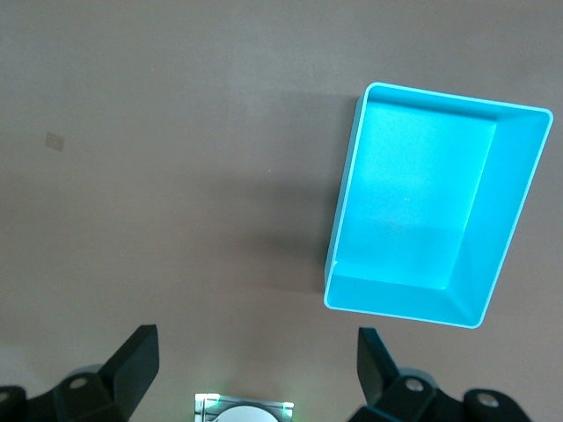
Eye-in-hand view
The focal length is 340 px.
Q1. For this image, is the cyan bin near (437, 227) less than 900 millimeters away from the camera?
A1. Yep.

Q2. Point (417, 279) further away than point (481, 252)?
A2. Yep.

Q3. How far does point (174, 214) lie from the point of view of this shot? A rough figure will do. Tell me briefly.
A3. It's roughly 575 millimeters from the lens.

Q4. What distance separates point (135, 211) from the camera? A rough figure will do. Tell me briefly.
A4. Roughly 576 millimeters.

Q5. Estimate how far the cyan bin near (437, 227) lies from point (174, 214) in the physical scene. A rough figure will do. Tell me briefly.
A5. Estimated: 443 millimeters.

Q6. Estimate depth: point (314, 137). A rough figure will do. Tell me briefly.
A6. Roughly 536 millimeters.

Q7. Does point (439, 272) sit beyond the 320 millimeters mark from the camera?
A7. Yep.

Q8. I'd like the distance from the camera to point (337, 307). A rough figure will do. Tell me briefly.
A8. Maybe 500 millimeters.

